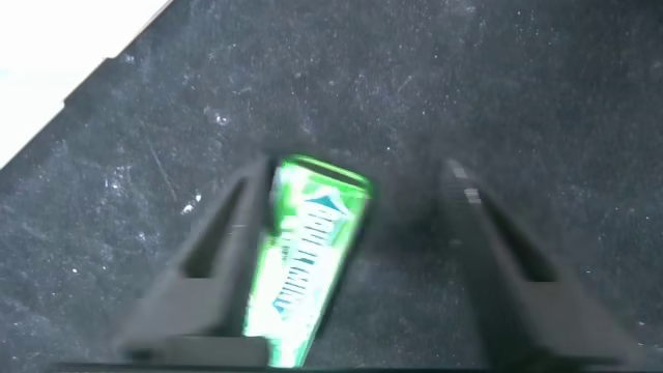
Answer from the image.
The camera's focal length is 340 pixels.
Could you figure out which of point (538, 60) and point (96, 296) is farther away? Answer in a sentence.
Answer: My answer is point (96, 296).
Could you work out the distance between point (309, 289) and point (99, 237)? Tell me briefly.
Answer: Best guess: 8.3 centimeters.
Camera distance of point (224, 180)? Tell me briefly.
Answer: Somewhere near 11.9 centimeters.
